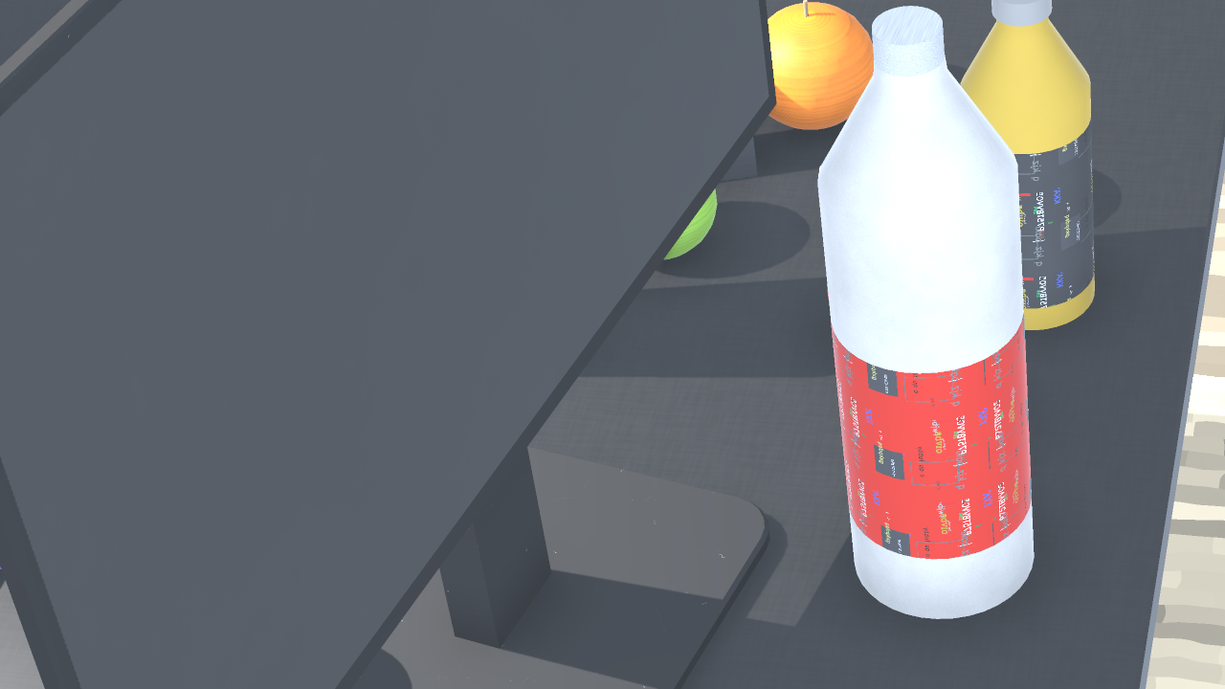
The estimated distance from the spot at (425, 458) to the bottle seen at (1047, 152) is 0.40 metres.
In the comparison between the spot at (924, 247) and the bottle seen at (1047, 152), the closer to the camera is the spot at (924, 247).
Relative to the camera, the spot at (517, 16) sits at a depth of 1.23 metres.
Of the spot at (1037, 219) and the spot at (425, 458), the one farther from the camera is the spot at (1037, 219).
